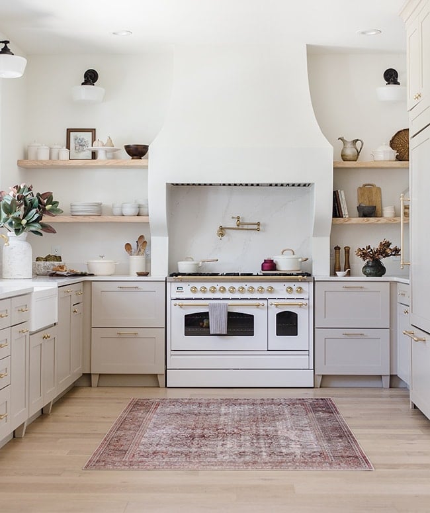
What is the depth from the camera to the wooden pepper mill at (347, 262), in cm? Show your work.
Edges: (346, 245), (346, 275)
Actual size across the view ≈ 25.0 cm
Size in the image = 275 − 245 = 30 px
Focal length ≈ 630 px
Distance = focal length × actual size ÷ size in the image = 630 × 25.0 ÷ 30 = 525.0 cm
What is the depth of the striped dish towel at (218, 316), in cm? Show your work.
Edges: (218, 301), (218, 335)
Actual size across the view ≈ 26.3 cm
Size in the image = 335 − 301 = 34 px
Distance = focal length × actual size ÷ size in the image = 630 × 26.3 ÷ 34 = 487.3 cm
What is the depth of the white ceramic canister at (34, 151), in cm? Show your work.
Edges: (33, 142), (33, 160)
Actual size across the view ≈ 14.7 cm
Size in the image = 160 − 142 = 18 px
Distance = focal length × actual size ÷ size in the image = 630 × 14.7 ÷ 18 = 514.5 cm
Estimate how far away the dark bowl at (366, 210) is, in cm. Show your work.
Edges: (357, 210), (376, 210)
Actual size across the view ≈ 15.9 cm
Size in the image = 376 − 357 = 19 px
Distance = focal length × actual size ÷ size in the image = 630 × 15.9 ÷ 19 = 527.2 cm
